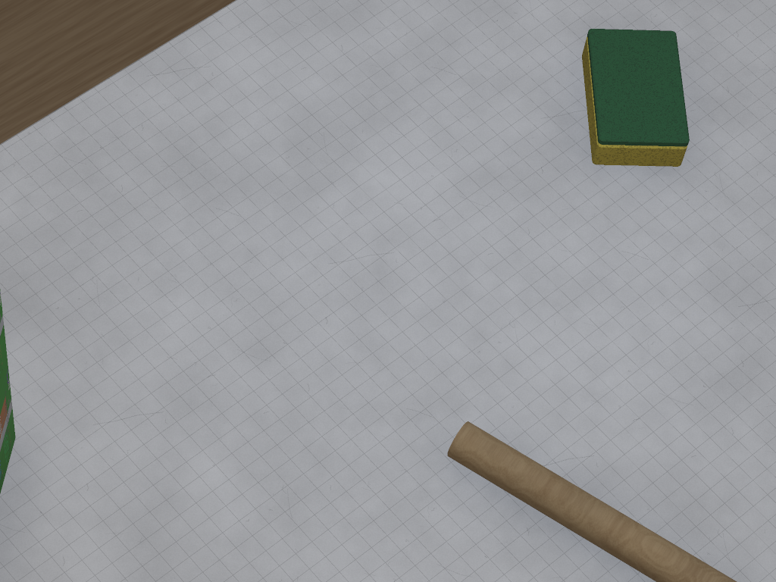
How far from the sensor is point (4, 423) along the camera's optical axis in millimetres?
1365

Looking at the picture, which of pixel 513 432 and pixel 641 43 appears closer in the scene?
pixel 513 432

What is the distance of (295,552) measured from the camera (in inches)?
54.83

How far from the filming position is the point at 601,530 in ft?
4.571

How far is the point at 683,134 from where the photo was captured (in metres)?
1.544

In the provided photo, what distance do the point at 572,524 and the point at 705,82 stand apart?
37.0 cm

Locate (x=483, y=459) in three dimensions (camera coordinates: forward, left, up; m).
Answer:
(1.411, -0.058, -0.103)

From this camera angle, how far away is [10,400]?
4.493 feet

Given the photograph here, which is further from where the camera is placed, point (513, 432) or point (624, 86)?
point (624, 86)

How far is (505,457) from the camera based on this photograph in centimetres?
141.0

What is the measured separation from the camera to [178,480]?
4.628 feet

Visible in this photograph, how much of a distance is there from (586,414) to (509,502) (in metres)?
0.081

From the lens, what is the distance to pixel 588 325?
1.495m

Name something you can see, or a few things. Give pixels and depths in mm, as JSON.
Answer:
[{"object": "sponge", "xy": [634, 98], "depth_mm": 1556}]

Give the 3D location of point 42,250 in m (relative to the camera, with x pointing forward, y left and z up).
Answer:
(1.488, 0.222, 0.026)

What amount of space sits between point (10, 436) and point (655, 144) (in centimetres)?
47.0
